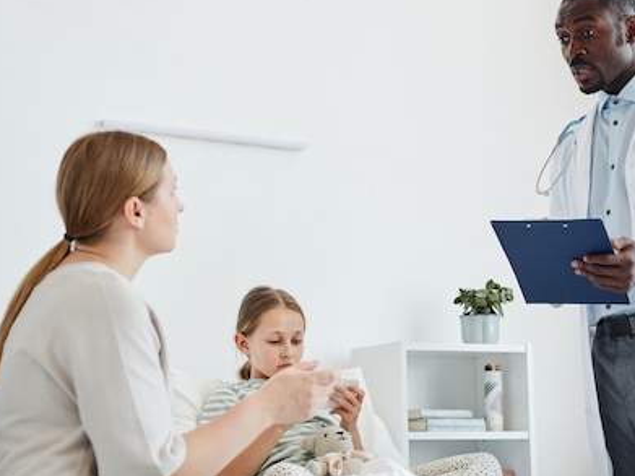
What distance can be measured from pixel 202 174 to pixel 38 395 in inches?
80.4

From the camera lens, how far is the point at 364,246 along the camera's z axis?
381 cm

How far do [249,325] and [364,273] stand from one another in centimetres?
76

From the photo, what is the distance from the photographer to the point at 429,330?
3.86m

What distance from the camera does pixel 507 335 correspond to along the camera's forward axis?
4023 millimetres

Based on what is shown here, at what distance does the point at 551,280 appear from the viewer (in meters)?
2.30

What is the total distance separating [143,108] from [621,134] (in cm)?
161

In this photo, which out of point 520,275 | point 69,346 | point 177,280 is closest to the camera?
point 69,346

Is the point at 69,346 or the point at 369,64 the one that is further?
the point at 369,64

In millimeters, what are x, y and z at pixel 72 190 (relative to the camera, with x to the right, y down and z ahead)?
(-360, -69, 1708)

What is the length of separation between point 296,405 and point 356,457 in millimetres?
1125

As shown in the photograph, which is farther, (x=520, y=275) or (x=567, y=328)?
(x=567, y=328)

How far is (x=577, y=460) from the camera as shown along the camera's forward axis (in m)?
4.06

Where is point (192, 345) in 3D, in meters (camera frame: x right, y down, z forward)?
(-0.38, 0.32, 3.49)

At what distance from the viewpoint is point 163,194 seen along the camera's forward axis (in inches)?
69.4

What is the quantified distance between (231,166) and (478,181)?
95cm

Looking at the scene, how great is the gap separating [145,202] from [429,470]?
5.10ft

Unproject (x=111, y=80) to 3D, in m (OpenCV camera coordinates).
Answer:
(-0.62, -0.47, 3.49)

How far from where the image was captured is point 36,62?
3.40 meters

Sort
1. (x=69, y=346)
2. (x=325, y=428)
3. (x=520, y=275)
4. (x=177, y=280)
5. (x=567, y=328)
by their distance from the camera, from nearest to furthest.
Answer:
(x=69, y=346) < (x=520, y=275) < (x=325, y=428) < (x=177, y=280) < (x=567, y=328)

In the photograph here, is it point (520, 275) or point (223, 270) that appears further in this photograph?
point (223, 270)

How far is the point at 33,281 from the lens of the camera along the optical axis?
171 cm

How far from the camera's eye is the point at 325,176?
378 centimetres
